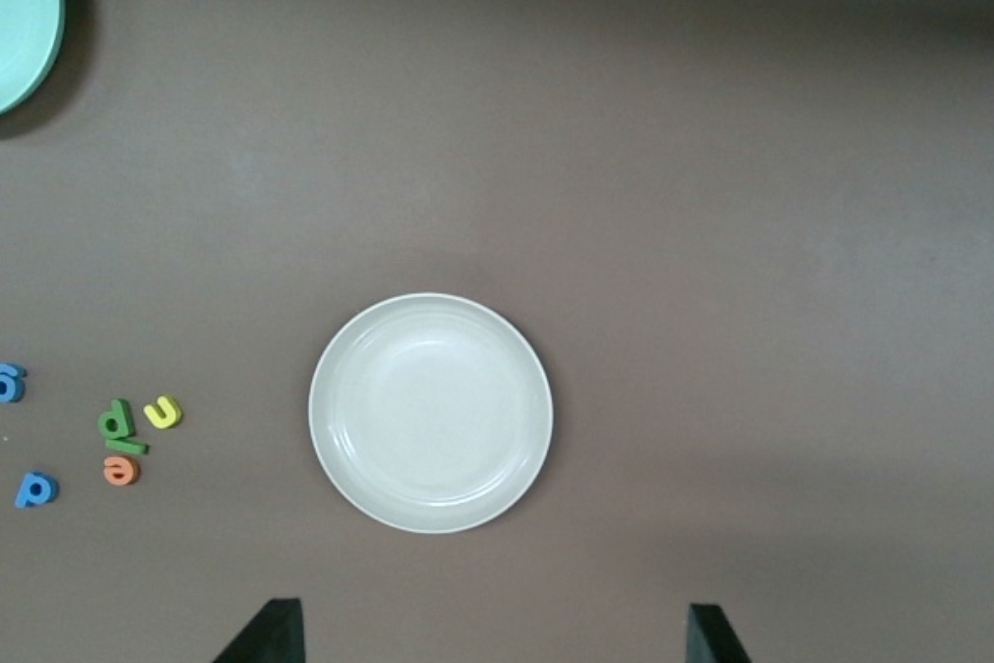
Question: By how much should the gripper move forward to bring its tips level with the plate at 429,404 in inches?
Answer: 15.3 inches ahead.

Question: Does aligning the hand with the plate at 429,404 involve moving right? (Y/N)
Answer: N

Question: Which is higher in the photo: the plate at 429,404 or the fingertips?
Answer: The plate at 429,404 is higher in the photo.

